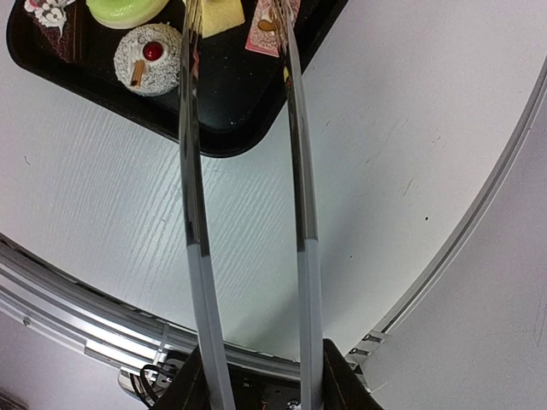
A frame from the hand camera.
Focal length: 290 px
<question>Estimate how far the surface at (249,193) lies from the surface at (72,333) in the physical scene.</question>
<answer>10.8 inches</answer>
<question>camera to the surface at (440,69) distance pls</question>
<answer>8.5 inches</answer>
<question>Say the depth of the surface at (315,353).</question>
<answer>3.2 inches</answer>
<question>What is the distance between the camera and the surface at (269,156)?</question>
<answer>9.2 inches</answer>
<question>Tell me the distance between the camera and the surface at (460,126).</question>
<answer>9.4 inches</answer>
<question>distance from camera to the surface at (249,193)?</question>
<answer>9.7 inches</answer>
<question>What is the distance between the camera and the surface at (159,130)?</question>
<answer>7.6 inches</answer>
